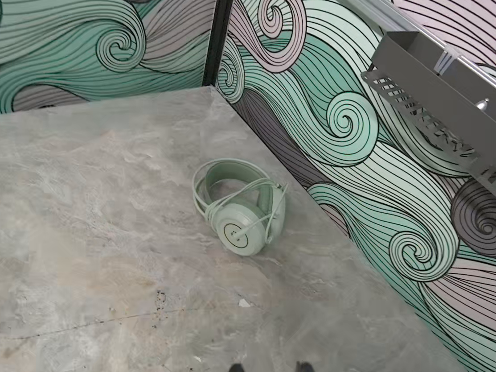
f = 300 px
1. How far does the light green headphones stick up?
123 mm
